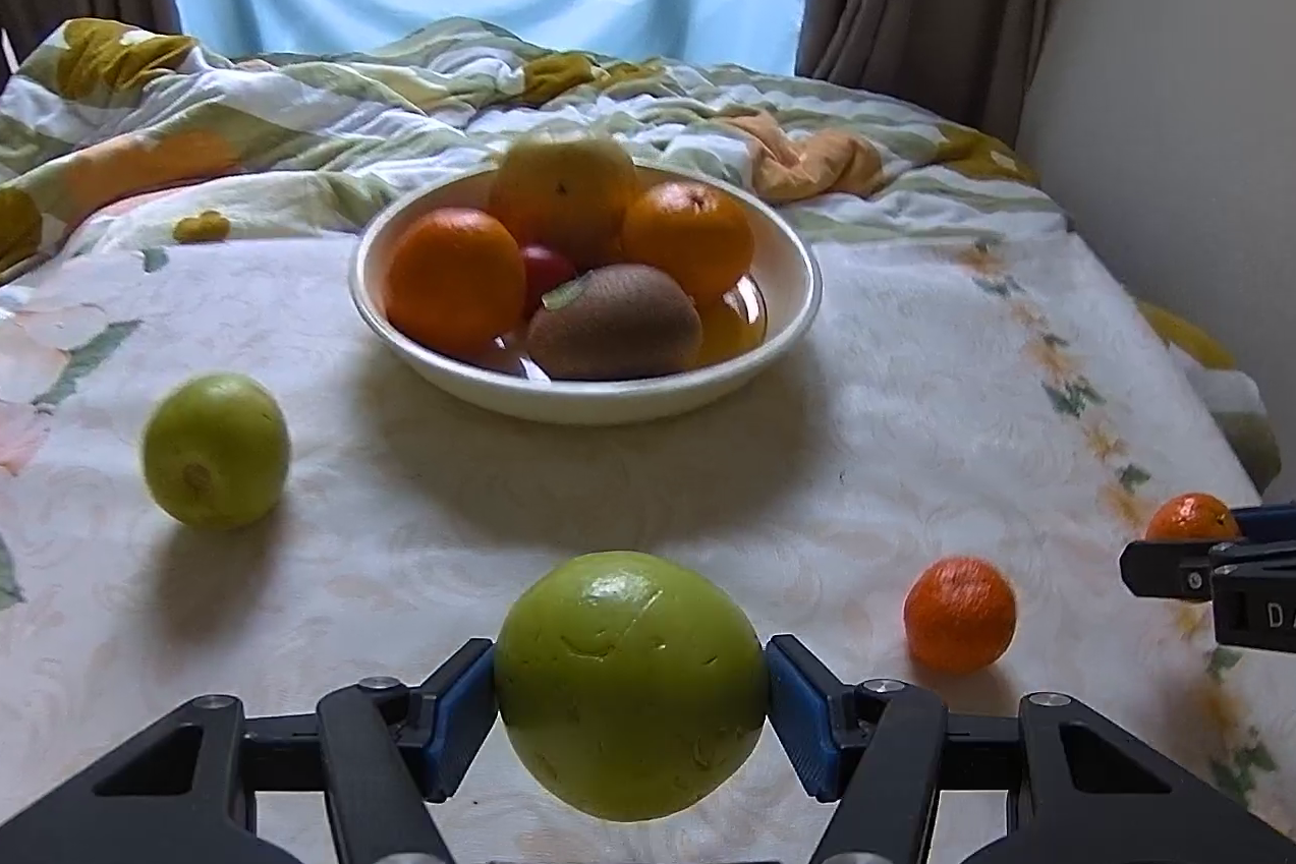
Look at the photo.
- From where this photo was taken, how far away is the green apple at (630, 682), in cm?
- approximately 12.1 centimeters
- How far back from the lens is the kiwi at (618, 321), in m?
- approximately 0.258 meters
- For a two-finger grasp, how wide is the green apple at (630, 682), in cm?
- approximately 4.8 centimeters
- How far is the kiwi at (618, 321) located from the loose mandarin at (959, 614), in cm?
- approximately 14.7 centimeters
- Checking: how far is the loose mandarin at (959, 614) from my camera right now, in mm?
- approximately 202 millimeters
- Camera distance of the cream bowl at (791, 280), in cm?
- approximately 31.3 centimeters
